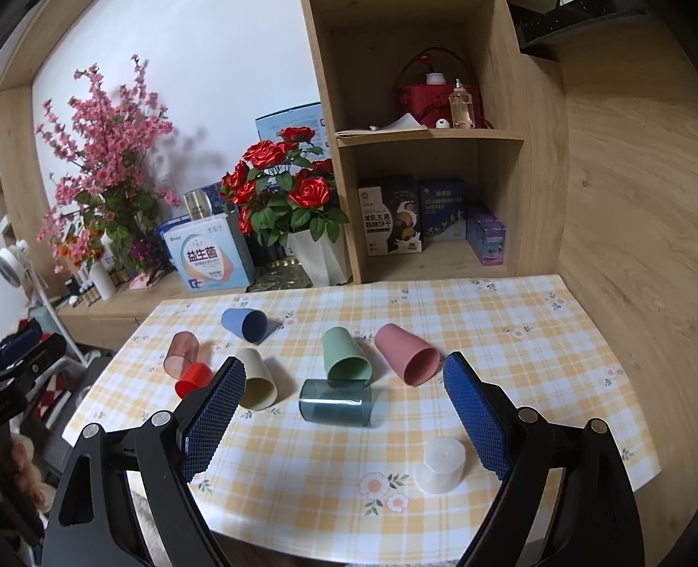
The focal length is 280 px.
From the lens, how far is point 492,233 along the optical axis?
68.7 cm

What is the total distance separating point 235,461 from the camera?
33.1 cm

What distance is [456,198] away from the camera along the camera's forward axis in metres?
0.83

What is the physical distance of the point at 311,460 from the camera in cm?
33.0

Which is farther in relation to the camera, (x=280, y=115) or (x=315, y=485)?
(x=280, y=115)

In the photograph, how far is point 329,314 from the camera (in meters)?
0.62

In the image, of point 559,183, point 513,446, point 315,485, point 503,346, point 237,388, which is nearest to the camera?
point 513,446

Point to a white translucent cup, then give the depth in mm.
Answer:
[439,470], 242 mm

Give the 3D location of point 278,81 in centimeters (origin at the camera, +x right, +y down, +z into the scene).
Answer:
(-23.7, -69.7, 75.3)

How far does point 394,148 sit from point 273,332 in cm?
66.8

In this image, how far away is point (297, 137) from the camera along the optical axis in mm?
564

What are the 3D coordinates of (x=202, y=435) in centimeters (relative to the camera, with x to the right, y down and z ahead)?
(-4.8, 5.0, 7.2)

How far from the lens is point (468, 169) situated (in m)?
0.82

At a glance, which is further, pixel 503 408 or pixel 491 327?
pixel 491 327

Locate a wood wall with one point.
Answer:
[627,214]

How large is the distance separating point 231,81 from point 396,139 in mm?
730

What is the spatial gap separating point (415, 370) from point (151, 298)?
1035mm

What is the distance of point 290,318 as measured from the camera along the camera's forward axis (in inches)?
24.84

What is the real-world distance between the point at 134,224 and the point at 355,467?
128.6 cm

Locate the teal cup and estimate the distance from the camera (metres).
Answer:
[336,401], 0.350 metres
